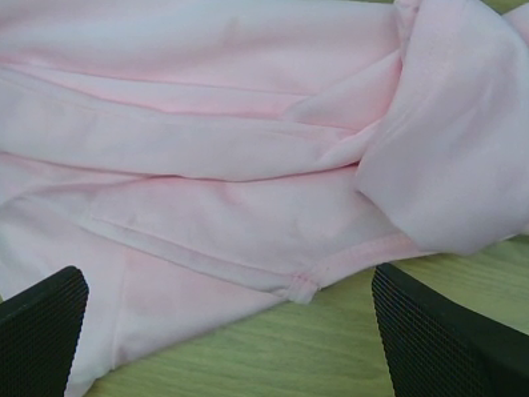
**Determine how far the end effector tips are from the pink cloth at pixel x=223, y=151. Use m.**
0.172 m.

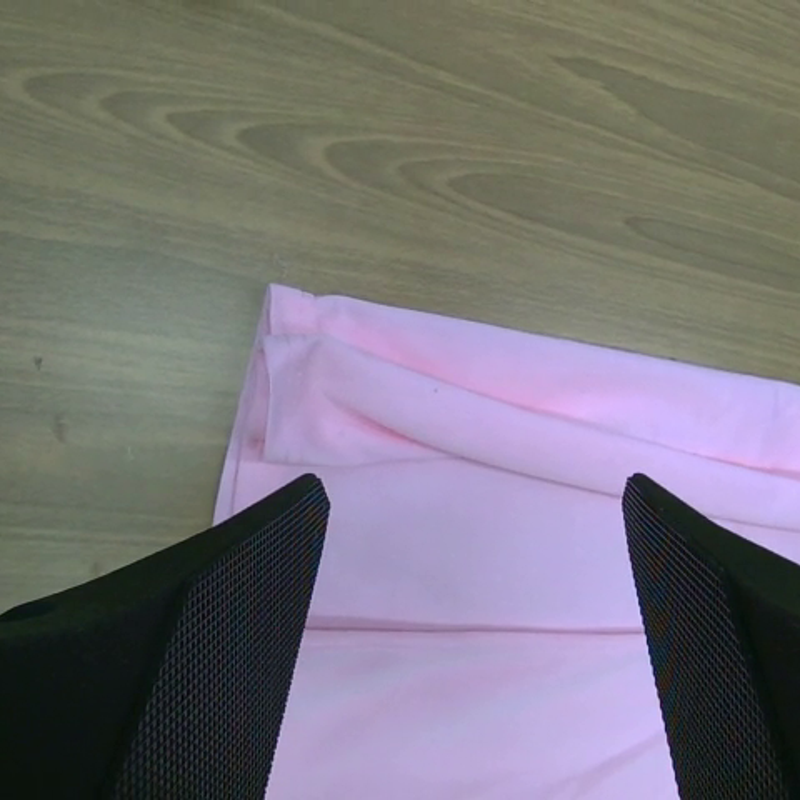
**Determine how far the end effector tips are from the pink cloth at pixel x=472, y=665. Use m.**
0.187 m.

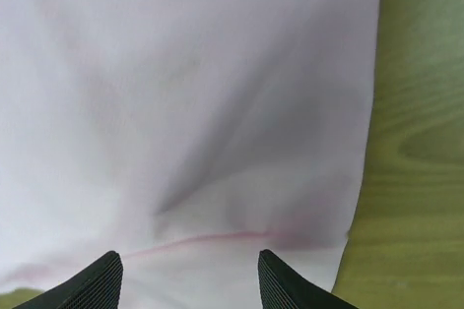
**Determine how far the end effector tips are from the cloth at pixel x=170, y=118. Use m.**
0.054 m.

